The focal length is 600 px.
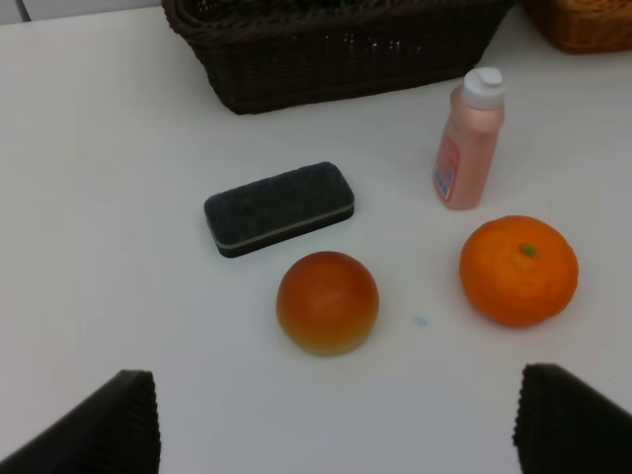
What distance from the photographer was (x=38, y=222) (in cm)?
42.9

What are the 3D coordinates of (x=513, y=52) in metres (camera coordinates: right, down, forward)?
(0.183, -0.179, 0.575)

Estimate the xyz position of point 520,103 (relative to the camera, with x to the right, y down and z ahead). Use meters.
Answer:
(0.174, -0.120, 0.527)

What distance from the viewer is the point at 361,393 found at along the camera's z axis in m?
0.35

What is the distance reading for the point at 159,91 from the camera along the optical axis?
0.53 meters

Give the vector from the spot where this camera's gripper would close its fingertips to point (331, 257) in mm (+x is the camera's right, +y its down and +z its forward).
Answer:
(3, -20, 237)

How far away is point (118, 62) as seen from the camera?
55.2cm

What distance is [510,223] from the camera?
1.226 feet

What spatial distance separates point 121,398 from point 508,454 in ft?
0.92

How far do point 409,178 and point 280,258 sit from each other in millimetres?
125

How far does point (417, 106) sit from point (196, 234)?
227 mm

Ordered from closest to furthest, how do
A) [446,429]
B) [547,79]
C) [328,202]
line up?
[446,429], [328,202], [547,79]

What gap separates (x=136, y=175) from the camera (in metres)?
0.46

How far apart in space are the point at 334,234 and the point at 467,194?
0.10m

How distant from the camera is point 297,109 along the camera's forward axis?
516mm

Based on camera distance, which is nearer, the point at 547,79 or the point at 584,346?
the point at 584,346

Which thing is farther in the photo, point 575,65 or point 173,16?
point 575,65

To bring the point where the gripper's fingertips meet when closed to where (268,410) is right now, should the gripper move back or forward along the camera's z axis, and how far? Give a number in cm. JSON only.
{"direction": "forward", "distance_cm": 22.1}

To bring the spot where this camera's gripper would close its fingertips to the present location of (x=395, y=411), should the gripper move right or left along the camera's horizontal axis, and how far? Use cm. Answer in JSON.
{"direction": "right", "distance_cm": 3.9}

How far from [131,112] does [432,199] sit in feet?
0.86

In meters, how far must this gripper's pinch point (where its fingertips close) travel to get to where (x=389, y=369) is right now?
0.24

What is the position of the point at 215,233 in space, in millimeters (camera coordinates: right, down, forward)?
(-72, -5, 407)

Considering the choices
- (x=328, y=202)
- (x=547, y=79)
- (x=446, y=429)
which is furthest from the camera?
(x=547, y=79)

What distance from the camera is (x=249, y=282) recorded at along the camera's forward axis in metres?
0.40

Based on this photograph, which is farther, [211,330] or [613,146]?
[613,146]

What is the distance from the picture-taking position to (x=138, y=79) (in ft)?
1.76

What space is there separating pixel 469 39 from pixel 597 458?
454 millimetres
